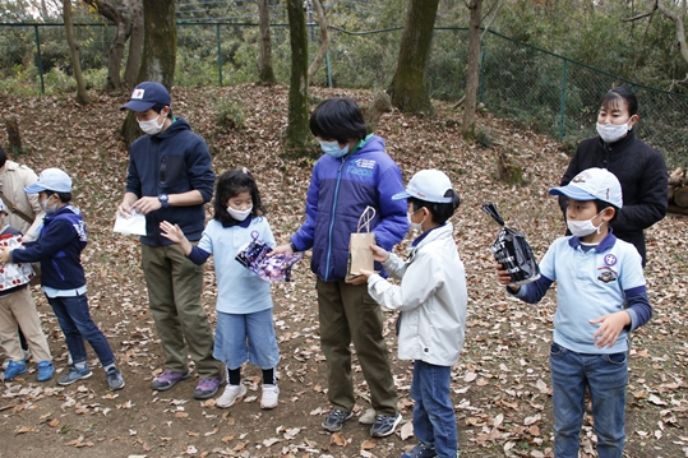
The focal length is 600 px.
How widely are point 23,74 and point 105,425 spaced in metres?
19.1

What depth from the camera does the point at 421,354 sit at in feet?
11.4

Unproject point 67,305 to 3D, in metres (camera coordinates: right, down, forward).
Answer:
(-2.27, 0.63, 4.86)

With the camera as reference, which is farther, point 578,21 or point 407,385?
point 578,21

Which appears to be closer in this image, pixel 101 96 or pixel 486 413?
pixel 486 413

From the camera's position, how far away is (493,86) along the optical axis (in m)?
16.7

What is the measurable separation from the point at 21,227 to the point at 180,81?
557 inches

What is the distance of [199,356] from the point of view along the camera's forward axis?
4828 mm

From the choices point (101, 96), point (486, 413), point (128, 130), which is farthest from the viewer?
point (101, 96)

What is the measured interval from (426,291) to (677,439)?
89.7 inches

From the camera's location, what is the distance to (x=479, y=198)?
11.2 metres

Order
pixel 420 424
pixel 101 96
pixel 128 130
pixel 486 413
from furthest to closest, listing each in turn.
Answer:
1. pixel 101 96
2. pixel 128 130
3. pixel 486 413
4. pixel 420 424

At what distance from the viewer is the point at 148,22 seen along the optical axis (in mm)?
11390

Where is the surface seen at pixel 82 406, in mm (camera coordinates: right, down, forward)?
(-2092, 1419, 4725)

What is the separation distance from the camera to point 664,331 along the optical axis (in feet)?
20.0

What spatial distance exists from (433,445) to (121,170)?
9352mm

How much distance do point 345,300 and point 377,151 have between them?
1.00 m

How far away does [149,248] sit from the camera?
4737 mm

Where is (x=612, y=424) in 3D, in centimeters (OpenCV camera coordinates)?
(143, 104, 321)

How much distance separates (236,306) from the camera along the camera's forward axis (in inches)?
174

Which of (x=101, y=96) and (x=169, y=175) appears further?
(x=101, y=96)

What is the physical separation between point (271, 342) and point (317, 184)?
1.33 metres

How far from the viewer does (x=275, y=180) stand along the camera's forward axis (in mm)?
11148
